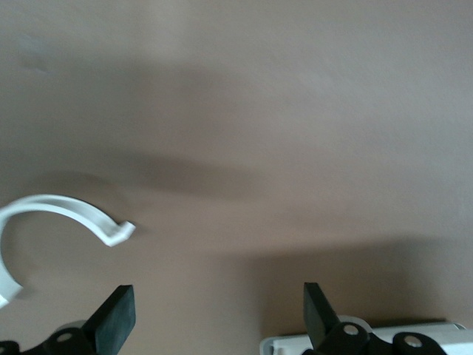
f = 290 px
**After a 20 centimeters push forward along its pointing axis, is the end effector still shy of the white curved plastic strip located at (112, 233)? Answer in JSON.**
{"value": false}

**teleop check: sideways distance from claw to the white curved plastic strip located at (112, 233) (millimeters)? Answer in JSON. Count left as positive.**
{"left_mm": 129}

